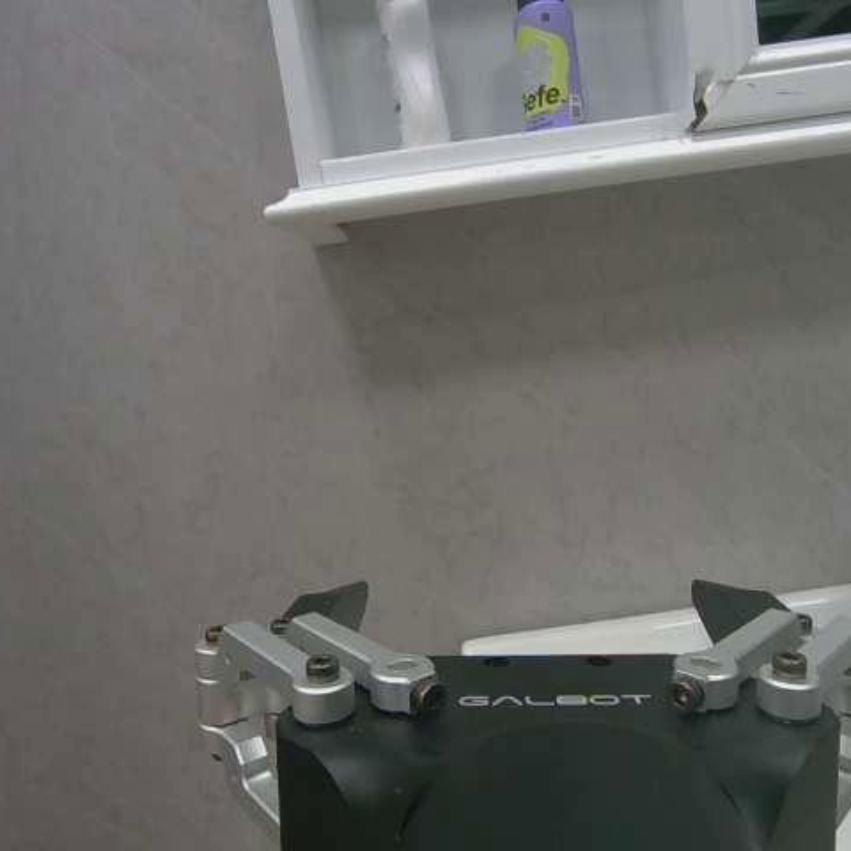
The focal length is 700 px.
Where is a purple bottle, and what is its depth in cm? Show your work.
Pixel: (546, 70)
Endpoints: (520, 66), (576, 61)
Span in the image = sqrt((576 - 520)^2 + (66 - 61)^2) = 56 px
True span ≈ 4.1 cm
Depth = focal length * true span / span in the image = 700 * 4.1 / 56 = 51.2 cm
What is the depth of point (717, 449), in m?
0.621
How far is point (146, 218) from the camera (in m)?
0.583
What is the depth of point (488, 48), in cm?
57.0
